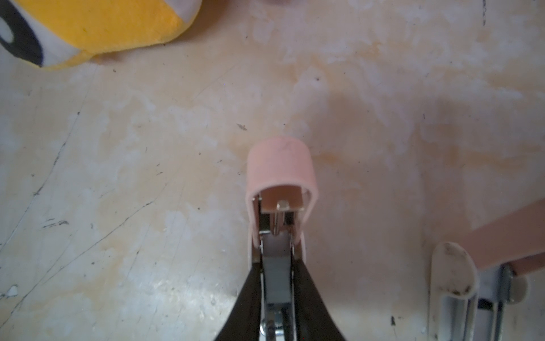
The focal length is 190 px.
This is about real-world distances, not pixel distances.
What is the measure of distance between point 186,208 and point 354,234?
0.350ft

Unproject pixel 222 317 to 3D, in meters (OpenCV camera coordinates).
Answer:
(-0.033, 0.085, 0.116)

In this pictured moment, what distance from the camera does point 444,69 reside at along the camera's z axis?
0.414 feet

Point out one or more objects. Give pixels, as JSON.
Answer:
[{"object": "stapler", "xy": [280, 165]}]

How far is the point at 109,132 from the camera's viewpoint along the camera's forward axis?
0.409 ft

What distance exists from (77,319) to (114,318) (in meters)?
0.022

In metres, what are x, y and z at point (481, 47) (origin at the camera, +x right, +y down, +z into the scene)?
(0.137, -0.075, 0.127)

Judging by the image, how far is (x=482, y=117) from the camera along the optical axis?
12.3 centimetres

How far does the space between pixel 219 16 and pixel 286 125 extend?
0.274ft

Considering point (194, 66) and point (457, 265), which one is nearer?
point (457, 265)

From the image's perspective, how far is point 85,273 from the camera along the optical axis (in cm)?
11.8

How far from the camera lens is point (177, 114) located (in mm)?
125

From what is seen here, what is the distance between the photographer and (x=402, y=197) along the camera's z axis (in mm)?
120

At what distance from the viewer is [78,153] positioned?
0.124 metres

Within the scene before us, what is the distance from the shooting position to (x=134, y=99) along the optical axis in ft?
0.413

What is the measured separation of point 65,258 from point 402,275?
0.686 ft

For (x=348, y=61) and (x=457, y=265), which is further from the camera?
(x=348, y=61)
